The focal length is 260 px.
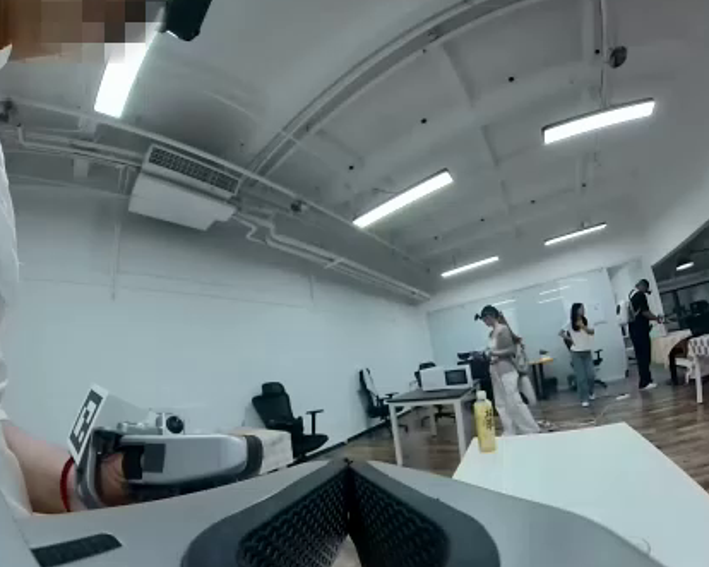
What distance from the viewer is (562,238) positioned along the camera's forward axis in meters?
4.002

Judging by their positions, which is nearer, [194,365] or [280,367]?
[194,365]

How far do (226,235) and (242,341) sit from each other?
4.295 feet

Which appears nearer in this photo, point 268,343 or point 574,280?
point 268,343

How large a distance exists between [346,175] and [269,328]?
2.193 metres

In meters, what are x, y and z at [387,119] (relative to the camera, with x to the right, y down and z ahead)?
(0.354, -1.771, 2.626)

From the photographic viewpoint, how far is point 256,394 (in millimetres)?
2562

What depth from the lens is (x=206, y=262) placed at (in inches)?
104.77

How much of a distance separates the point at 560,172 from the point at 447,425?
4458 mm

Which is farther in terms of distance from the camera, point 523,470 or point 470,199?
point 470,199

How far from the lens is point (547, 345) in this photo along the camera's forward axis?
447.4 centimetres

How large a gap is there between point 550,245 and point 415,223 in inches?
122.06

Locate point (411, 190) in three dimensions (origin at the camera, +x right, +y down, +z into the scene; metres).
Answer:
(0.578, -0.951, 2.609)

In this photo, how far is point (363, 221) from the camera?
10.022 ft

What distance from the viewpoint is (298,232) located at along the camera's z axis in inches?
146.95

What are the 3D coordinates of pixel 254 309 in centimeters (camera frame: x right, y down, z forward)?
(-119.5, 28.3, 295.3)

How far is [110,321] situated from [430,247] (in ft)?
18.131

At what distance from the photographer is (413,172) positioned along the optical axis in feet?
11.441

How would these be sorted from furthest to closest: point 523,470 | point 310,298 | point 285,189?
point 310,298 → point 285,189 → point 523,470

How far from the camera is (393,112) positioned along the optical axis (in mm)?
2552

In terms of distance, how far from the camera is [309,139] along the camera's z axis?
8.917 ft

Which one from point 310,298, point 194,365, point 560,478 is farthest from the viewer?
point 310,298

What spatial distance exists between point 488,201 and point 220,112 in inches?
161.80
